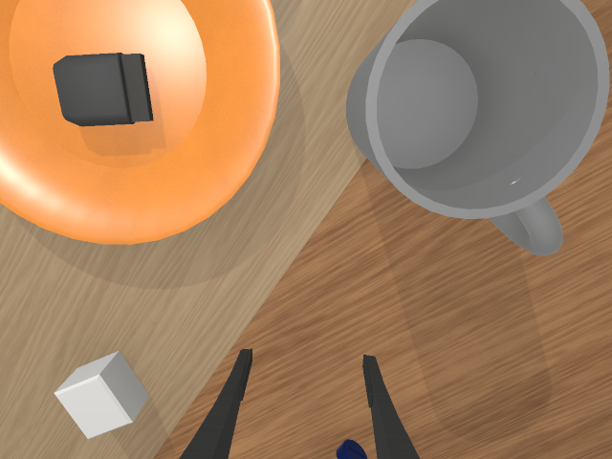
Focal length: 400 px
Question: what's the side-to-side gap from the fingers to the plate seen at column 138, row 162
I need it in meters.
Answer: Left by 0.089 meters

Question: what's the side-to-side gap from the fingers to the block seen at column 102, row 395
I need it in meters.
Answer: Left by 0.114 meters

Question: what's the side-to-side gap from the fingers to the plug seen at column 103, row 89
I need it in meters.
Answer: Left by 0.096 meters

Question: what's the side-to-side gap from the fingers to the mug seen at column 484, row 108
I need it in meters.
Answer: Right by 0.078 meters

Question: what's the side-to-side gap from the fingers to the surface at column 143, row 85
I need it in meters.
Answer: Left by 0.079 meters

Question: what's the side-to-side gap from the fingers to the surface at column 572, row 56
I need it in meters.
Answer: Right by 0.075 meters

